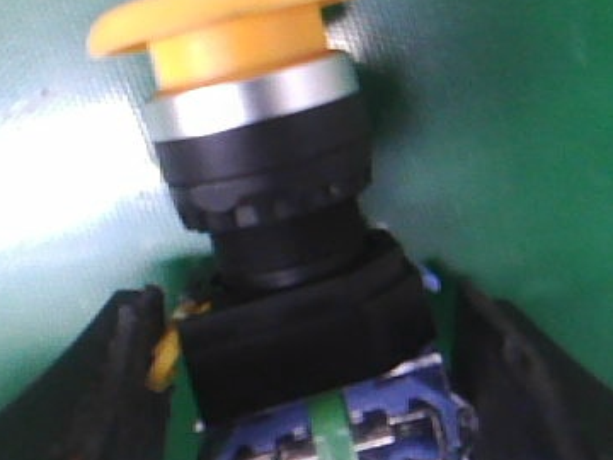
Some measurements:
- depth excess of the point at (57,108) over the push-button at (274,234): 2.7 centimeters
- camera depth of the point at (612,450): 8.1 centimeters
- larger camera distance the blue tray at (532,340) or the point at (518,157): not in the image
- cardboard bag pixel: not in the image
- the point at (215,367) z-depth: 11.0 centimeters
